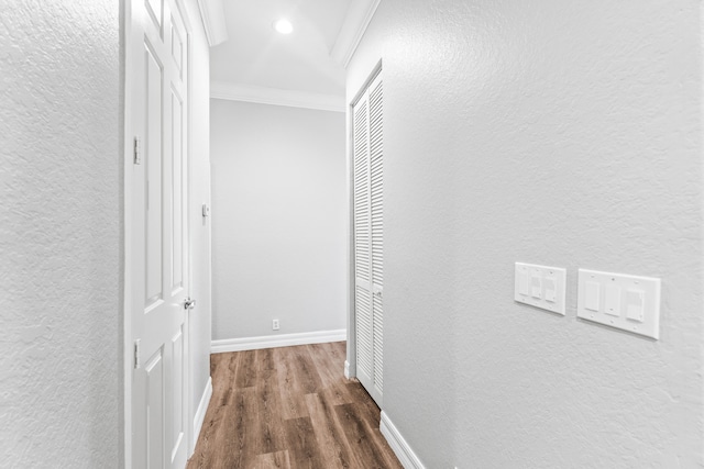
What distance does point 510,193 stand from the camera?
0.98 metres

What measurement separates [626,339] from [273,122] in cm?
353

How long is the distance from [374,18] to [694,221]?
2.10 meters

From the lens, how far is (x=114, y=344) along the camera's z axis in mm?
868

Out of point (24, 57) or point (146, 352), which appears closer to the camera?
point (24, 57)

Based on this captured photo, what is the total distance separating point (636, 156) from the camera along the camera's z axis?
65 centimetres

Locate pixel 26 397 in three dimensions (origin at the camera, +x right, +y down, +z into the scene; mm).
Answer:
(-530, 265, 536)

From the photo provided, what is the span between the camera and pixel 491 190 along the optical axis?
42.0 inches

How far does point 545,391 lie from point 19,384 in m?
1.10

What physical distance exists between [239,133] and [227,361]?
231 centimetres

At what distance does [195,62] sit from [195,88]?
0.16 m

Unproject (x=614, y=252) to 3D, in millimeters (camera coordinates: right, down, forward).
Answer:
(553, 37, 693)

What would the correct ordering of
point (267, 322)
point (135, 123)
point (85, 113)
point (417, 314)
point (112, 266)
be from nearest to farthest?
point (85, 113) → point (112, 266) → point (135, 123) → point (417, 314) → point (267, 322)

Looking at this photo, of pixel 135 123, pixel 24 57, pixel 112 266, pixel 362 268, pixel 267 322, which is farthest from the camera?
pixel 267 322

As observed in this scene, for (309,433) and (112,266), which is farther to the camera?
(309,433)

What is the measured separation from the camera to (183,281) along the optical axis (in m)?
1.70

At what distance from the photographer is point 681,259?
1.91ft

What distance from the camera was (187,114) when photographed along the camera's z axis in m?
1.82

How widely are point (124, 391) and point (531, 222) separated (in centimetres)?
122

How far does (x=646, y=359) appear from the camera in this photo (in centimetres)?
64

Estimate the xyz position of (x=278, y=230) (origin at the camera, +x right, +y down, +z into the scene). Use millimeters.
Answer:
(-801, -48, 3602)

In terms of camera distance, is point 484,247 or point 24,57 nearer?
point 24,57

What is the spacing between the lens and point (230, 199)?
344 centimetres
